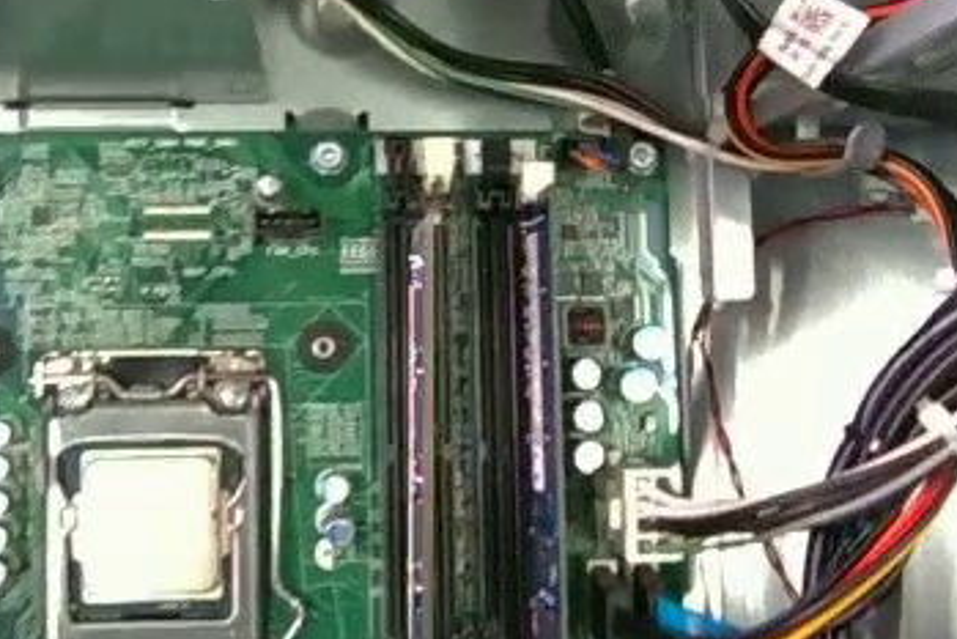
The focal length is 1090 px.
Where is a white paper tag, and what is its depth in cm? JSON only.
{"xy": [810, 34], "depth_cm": 18.3}
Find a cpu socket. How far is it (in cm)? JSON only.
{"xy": [163, 440], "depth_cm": 23.8}
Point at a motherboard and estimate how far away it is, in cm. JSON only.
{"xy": [37, 464], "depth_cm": 24.0}
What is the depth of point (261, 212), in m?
0.247
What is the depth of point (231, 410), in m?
0.242
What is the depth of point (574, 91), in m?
0.249
